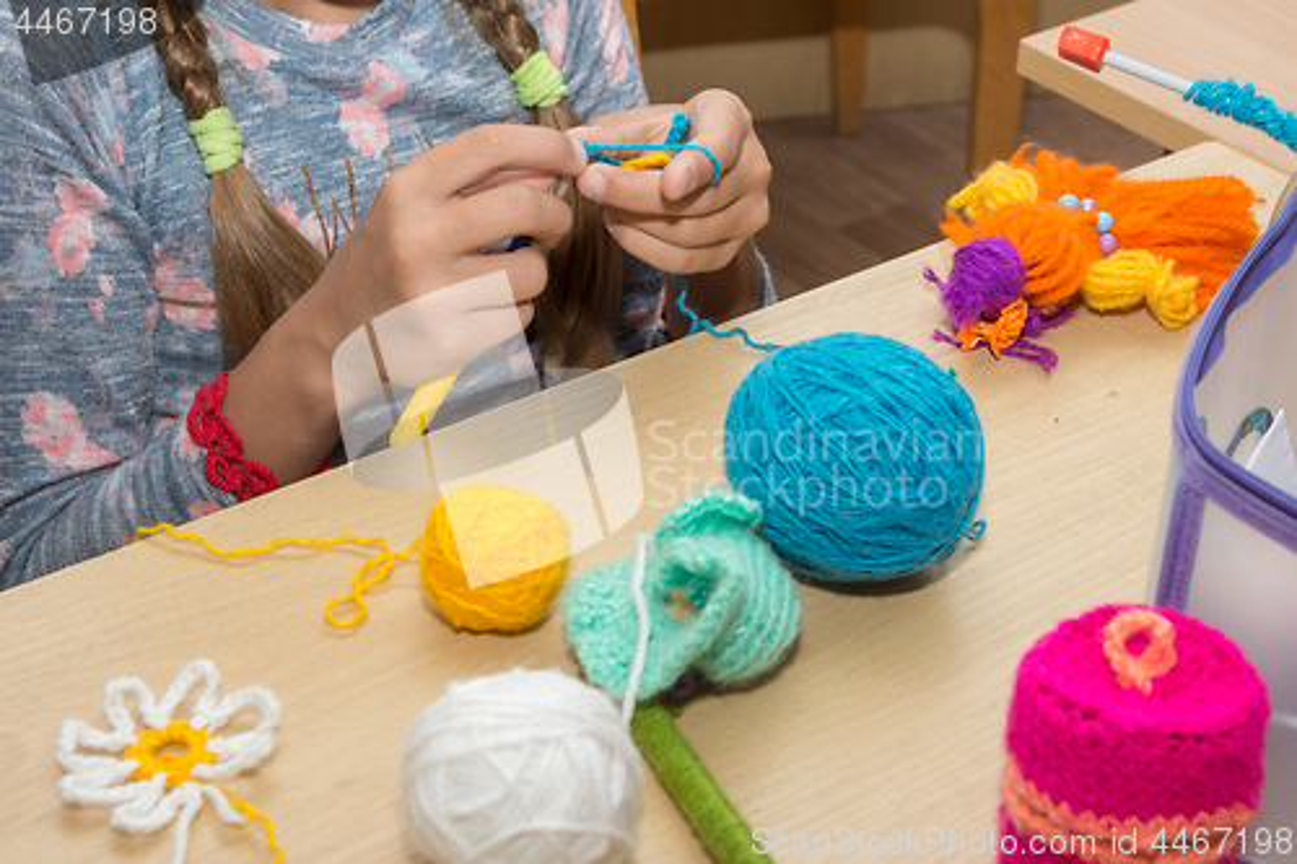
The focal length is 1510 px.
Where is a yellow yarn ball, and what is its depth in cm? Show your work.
Position in the image: (494, 559)
Edge pixels: (424, 590), (566, 522)
Size in pixels = √((566 − 424)² + (590 − 522)²) = 157 px
Real size ≈ 5.6 cm
Depth = focal length × real size ÷ size in pixels = 1510 × 5.6 ÷ 157 = 53.9 cm
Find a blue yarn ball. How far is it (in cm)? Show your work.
Position in the image: (857, 457)
Edge pixels: (745, 380), (971, 535)
Size in pixels = √((971 − 745)² + (535 − 380)²) = 274 px
Real size ≈ 9.5 cm
Depth = focal length × real size ÷ size in pixels = 1510 × 9.5 ÷ 274 = 52.4 cm
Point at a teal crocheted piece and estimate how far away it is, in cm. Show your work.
Position in the image: (688, 603)
Edge pixels: (577, 652), (779, 564)
Size in pixels = √((779 − 577)² + (652 − 564)²) = 220 px
Real size ≈ 7.4 cm
Depth = focal length × real size ÷ size in pixels = 1510 × 7.4 ÷ 220 = 50.8 cm
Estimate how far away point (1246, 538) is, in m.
0.409
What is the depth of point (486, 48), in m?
0.772
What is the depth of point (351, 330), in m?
0.628
